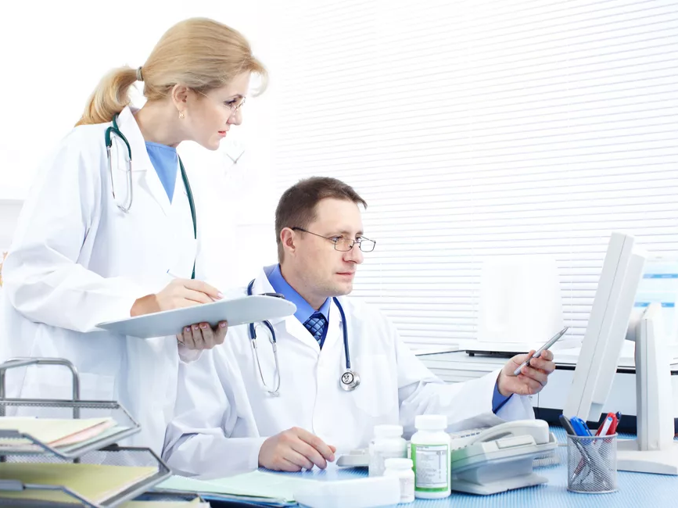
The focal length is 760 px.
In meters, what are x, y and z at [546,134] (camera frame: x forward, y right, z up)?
(2.74, 0.75, 0.43)

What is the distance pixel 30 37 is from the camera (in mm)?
2671

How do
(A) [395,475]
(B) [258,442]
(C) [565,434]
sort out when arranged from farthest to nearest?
(C) [565,434] → (B) [258,442] → (A) [395,475]

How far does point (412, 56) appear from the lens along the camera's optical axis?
3091mm

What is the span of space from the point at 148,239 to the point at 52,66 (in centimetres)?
143

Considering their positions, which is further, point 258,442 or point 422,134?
point 422,134

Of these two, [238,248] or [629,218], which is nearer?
[629,218]

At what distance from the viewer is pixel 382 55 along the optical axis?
3.19 meters

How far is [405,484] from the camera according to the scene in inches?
45.2

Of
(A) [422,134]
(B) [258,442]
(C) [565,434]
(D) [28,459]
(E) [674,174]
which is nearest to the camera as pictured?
(D) [28,459]

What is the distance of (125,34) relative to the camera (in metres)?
3.01

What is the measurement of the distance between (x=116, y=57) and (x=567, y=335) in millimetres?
1997

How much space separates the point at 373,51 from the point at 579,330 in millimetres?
1437

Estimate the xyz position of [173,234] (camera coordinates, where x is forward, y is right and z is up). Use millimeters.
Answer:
(1650, -361, 43)

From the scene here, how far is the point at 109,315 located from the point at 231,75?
59 cm

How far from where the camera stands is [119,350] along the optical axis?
1543mm

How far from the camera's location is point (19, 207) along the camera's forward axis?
2698 millimetres

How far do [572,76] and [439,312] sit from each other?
1015mm

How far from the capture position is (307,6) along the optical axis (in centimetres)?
340

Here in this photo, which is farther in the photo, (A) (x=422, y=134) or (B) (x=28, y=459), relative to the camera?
(A) (x=422, y=134)

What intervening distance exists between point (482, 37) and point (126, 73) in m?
1.64

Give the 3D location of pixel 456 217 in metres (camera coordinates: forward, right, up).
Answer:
(2.96, 0.46, 0.14)

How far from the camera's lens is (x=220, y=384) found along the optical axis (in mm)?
1638
